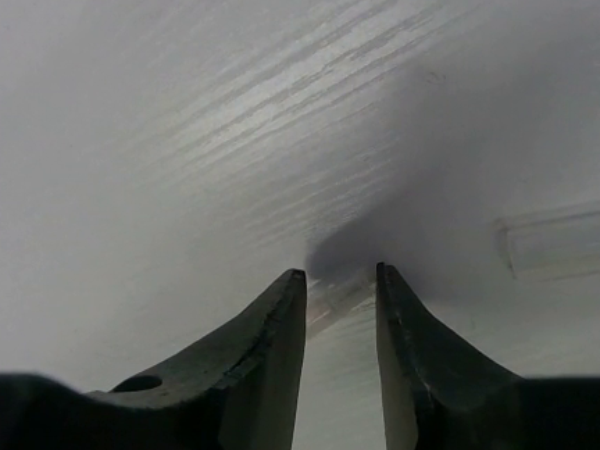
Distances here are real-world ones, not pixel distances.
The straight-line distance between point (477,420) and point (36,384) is 3.1 cm.
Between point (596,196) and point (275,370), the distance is 8.2 cm.
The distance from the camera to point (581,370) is 13.8 cm.
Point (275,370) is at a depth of 10.1 cm.
